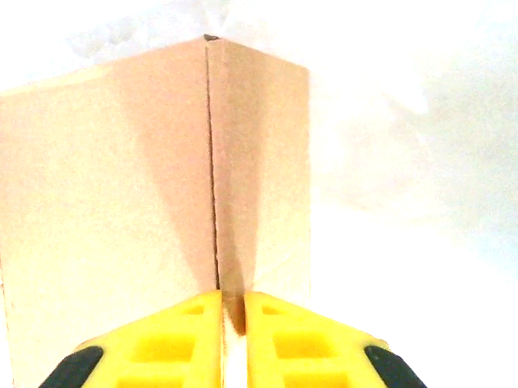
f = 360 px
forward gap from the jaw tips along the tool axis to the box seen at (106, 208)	3 centimeters
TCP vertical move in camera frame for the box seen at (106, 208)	up
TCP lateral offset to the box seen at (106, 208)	left by 4 centimeters
